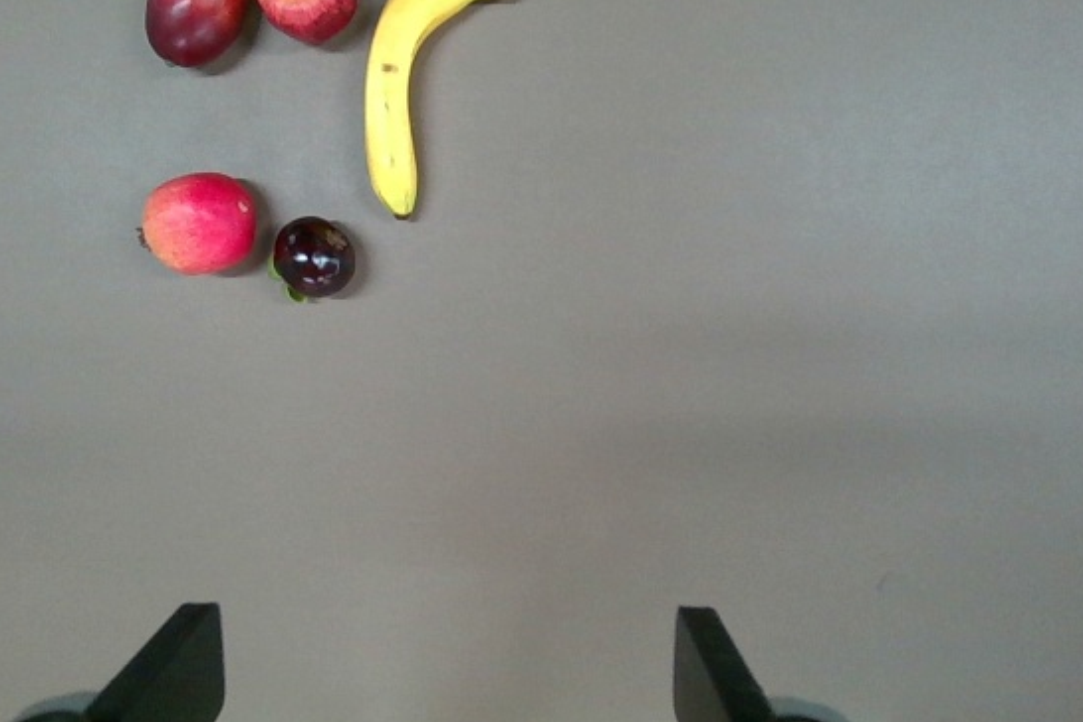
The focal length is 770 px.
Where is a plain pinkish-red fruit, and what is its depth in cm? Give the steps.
Position in the image: (201, 217)
Endpoints: (141, 224), (254, 224)
Apparent size = 254 - 141 = 113 px
Actual size ≈ 7.9 cm
Depth = focal length × actual size / apparent size = 770 × 7.9 / 113 = 53.8 cm
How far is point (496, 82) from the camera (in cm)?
58.7
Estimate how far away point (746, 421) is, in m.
0.624
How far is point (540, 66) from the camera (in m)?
0.584
